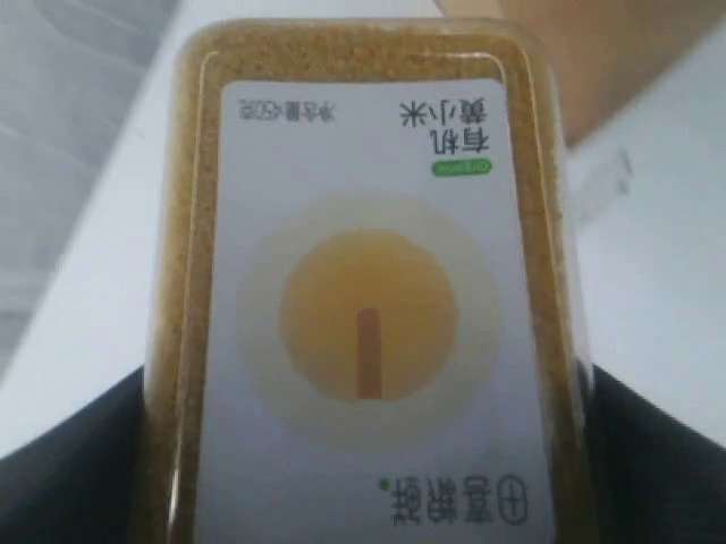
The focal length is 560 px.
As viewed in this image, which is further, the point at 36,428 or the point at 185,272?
the point at 36,428

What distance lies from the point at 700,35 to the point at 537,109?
0.286m

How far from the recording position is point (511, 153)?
0.094 metres

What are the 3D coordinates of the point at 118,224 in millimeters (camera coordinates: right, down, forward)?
(-238, -21, 552)

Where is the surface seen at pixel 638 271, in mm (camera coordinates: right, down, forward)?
(160, 14, 325)

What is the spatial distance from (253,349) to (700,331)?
30.0cm

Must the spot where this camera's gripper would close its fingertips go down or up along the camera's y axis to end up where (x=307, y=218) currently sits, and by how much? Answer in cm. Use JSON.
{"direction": "up", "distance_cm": 3.7}

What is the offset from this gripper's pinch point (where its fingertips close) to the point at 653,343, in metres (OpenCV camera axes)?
(0.163, 0.023, 0.198)

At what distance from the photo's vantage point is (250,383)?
85mm

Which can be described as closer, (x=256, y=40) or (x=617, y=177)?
(x=256, y=40)

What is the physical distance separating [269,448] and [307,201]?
0.126ft

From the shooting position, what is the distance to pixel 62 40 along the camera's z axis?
559mm

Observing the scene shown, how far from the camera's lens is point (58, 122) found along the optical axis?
604 mm

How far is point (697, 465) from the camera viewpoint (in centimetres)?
7.6

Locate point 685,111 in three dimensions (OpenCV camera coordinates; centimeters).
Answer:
(18.4, -7.6, 31.9)

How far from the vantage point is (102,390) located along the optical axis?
0.543 meters

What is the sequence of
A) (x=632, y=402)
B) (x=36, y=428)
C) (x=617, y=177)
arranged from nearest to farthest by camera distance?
(x=632, y=402), (x=617, y=177), (x=36, y=428)

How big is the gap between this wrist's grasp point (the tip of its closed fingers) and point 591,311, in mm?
255

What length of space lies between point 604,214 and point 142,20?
1.661 ft

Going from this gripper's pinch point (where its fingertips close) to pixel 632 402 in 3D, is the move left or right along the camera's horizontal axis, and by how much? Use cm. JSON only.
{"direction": "right", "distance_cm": 4.4}

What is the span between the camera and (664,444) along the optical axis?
0.082 meters

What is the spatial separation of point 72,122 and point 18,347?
0.264 m

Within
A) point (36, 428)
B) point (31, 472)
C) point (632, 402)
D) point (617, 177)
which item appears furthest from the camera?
point (36, 428)

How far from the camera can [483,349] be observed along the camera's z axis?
0.286 ft

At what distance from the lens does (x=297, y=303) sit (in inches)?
3.47

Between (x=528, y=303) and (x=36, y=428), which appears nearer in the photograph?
(x=528, y=303)

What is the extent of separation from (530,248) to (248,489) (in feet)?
0.186
